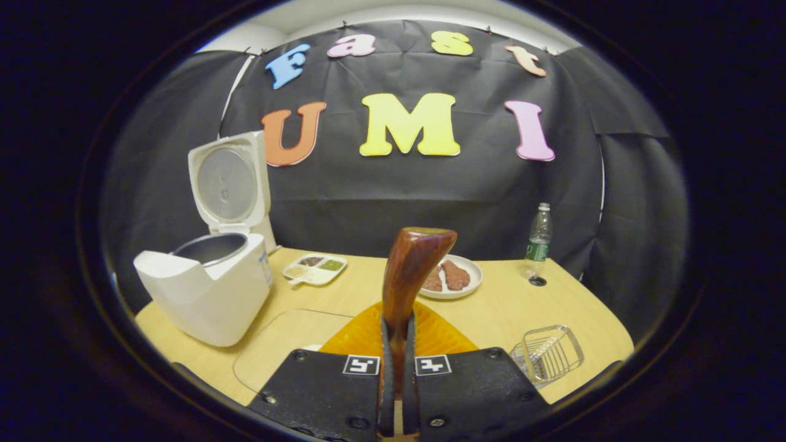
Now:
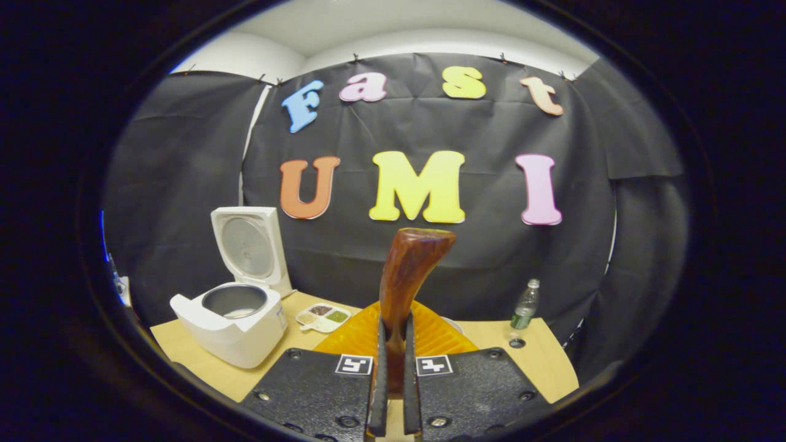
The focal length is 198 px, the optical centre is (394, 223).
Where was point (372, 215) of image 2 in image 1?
[362, 151]
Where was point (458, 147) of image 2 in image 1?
[449, 90]
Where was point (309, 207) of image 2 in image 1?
[293, 152]
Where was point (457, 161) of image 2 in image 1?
[448, 102]
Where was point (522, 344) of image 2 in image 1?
[542, 282]
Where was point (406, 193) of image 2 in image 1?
[399, 128]
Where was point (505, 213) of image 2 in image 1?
[500, 147]
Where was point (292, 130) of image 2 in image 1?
[275, 86]
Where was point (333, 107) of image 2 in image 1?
[320, 63]
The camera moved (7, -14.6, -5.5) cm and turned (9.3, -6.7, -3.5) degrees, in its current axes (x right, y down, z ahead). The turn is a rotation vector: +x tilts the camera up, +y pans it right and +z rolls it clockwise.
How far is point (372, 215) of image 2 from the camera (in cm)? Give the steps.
Match in image 1: (362, 151)
Lens distortion: too large to triangulate
Estimated depth ≈ 79.2 cm
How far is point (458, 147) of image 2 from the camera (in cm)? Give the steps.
Match in image 1: (449, 90)
Lens distortion: too large to triangulate
Estimated depth ≈ 71.9 cm
